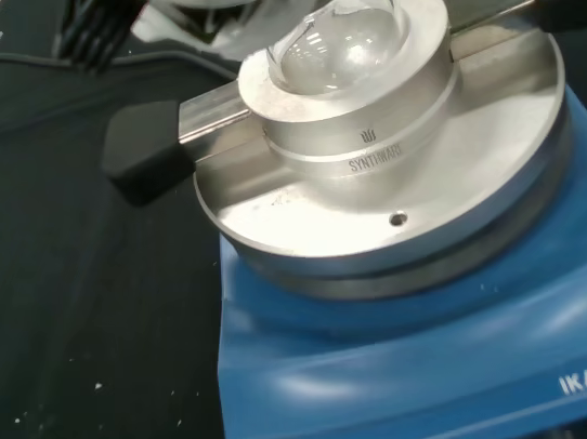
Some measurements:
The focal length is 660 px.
- Where along the depth axis is the spot at pixel (78, 128), counting from the camera in centimetres?
- The depth is 49.8 cm.
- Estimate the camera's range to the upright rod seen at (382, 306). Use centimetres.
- This photo doesn't show any upright rod.
- Give a pixel on the blue heater, and its distance along the optical axis in centimetres.
- (435, 358), 20.7 cm
- What's the length of the vector from the spot at pixel (57, 137) to the spot at pixel (312, 137) in centimetres?
- 33.9 cm or so.
